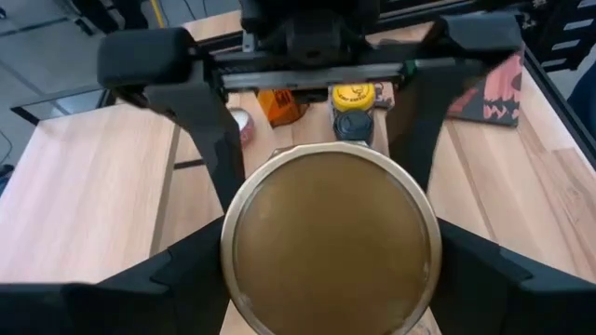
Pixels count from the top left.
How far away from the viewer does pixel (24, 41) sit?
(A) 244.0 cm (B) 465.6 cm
A

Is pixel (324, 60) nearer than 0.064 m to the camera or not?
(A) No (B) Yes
A

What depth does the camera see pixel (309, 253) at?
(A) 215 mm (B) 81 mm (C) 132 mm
B

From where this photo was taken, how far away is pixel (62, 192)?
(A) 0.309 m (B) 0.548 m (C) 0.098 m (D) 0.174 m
A

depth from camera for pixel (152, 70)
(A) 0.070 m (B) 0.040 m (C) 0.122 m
C

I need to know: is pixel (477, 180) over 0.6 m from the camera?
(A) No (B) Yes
A

